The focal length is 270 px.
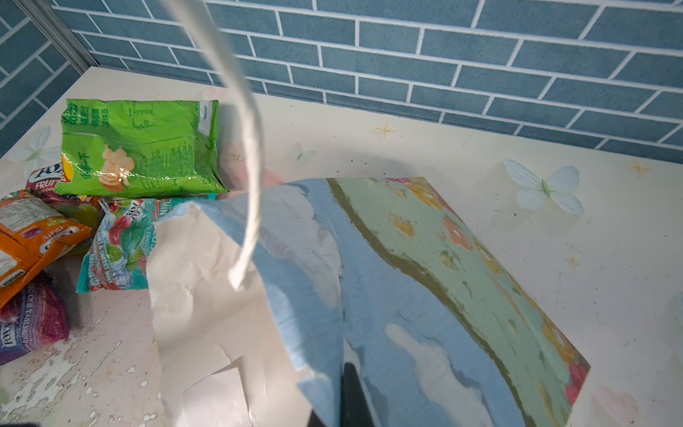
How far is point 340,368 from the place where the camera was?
3.12 inches

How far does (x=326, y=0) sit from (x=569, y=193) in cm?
43.3

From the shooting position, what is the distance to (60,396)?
0.988 ft

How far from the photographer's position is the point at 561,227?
14.95 inches

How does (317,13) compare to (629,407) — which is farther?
(317,13)

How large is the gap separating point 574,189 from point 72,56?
96.8 cm

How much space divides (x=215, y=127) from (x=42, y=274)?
0.947 ft

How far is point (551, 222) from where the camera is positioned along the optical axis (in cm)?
38.3

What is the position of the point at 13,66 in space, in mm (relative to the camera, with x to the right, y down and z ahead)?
(-616, -259, 510)

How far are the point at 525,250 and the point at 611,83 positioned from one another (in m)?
0.241

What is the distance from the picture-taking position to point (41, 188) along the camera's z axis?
0.388m

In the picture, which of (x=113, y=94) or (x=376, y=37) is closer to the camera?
(x=376, y=37)

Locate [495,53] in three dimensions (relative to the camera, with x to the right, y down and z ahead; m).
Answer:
(0.211, -0.204, 0.383)

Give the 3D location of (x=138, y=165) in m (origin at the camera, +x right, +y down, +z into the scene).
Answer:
(-0.270, -0.059, 0.358)

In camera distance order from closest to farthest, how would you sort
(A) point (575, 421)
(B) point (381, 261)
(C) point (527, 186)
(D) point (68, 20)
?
(B) point (381, 261) < (A) point (575, 421) < (C) point (527, 186) < (D) point (68, 20)

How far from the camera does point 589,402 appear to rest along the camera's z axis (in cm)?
28.6

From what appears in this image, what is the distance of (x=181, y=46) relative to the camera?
0.508 meters

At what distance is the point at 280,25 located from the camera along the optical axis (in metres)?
0.429

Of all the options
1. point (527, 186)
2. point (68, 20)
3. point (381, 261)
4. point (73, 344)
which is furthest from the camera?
point (68, 20)

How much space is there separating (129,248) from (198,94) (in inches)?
12.84

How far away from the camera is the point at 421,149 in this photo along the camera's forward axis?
44.5 centimetres

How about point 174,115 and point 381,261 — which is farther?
point 174,115

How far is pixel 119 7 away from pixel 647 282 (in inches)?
35.02
